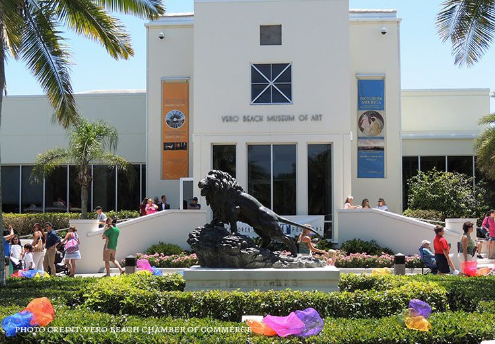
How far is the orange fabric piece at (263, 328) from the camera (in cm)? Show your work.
Opposite edges: (247, 324), (274, 331)
True size ≈ 34.5 cm
Size in pixels = √((274 − 247)² + (331 − 324)²) = 28 px
Focal length ≈ 610 px
Distance from the camera = focal length × true size ÷ size in pixels = 610 × 34.5 ÷ 28 = 751.6 cm
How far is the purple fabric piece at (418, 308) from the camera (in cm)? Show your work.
Opposite edges: (408, 303), (431, 312)
True size ≈ 32.8 cm
Size in pixels = √((431 − 408)² + (312 − 303)²) = 25 px
Distance from the camera = focal length × true size ÷ size in pixels = 610 × 32.8 ÷ 25 = 800.3 cm
